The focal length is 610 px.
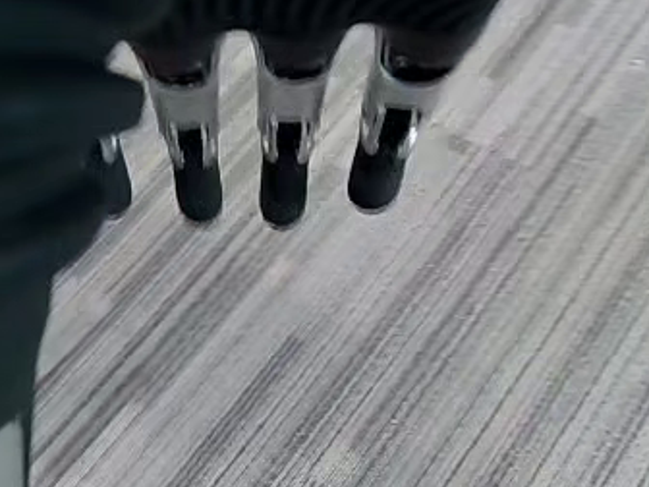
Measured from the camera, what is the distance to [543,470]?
57.8cm

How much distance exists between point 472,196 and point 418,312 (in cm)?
15.4

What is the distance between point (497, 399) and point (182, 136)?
549 millimetres

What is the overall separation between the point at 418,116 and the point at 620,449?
557 mm

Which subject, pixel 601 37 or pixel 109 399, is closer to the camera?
pixel 109 399

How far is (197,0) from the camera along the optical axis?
0.217 feet

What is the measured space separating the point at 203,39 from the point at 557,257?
663mm

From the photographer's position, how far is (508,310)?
0.66 metres

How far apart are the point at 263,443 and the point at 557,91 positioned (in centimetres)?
53.0

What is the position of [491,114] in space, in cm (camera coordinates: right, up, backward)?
(18.7, 14.3, -78.2)

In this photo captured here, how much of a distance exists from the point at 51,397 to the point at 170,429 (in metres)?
0.14

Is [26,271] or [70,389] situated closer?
[26,271]

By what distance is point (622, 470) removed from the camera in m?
0.58

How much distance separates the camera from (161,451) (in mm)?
573

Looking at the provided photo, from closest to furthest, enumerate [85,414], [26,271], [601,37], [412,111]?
[26,271] → [412,111] → [85,414] → [601,37]

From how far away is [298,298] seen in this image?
0.66 m

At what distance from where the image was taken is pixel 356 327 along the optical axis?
2.118 ft

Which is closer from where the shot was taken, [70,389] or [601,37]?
[70,389]

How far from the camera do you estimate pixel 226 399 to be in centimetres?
60.3

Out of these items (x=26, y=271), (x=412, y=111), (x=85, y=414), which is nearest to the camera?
(x=26, y=271)

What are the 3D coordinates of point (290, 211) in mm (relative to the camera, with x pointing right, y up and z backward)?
(-10, 9, -175)

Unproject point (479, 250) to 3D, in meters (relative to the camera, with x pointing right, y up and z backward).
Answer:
(0.162, -0.010, -0.693)

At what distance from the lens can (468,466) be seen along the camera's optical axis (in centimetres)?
57.7
